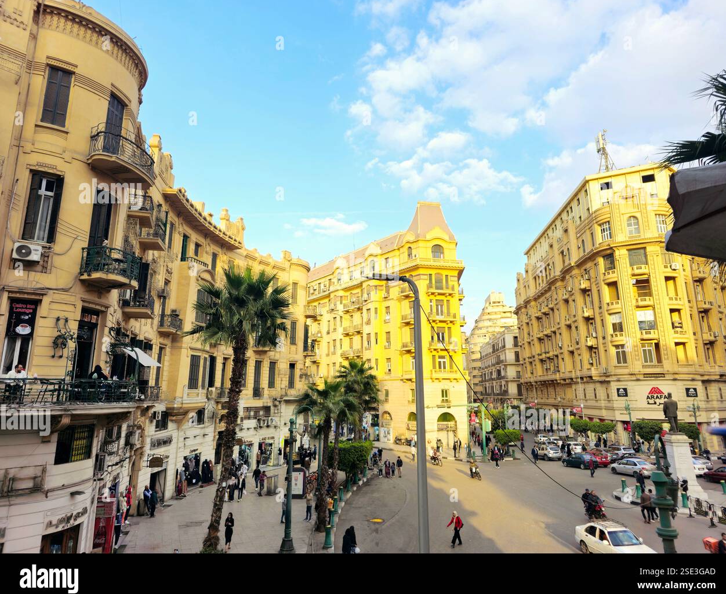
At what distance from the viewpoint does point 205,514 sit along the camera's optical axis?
22.4 metres

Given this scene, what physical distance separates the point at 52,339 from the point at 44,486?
446cm

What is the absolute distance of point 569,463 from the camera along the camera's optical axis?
36818 millimetres

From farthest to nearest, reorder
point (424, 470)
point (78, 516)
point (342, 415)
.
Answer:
point (342, 415) → point (78, 516) → point (424, 470)

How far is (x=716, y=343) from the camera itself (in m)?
48.8

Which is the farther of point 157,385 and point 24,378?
point 157,385

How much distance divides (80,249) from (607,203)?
2205 inches

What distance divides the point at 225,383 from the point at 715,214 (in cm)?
3386

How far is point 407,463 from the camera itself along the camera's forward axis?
4193 cm

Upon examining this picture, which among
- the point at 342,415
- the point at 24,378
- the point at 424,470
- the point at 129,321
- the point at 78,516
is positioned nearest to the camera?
the point at 424,470

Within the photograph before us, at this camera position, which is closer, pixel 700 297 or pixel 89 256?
pixel 89 256

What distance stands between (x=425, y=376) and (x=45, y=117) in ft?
143

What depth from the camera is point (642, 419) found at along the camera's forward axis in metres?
44.9

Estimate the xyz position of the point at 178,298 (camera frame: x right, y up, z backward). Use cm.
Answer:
(-1144, -7, -2702)

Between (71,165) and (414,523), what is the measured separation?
825 inches

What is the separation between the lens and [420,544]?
7.88 meters

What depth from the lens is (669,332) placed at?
46.1 metres

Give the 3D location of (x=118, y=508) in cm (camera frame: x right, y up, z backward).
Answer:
(-1016, -878, -1805)

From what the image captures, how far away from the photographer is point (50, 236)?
14551 mm

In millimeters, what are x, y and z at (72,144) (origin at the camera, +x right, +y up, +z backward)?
(-10170, 5365, -15273)

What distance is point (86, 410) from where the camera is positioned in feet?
41.8

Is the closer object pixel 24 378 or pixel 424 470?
pixel 424 470

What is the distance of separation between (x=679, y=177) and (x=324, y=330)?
225 feet
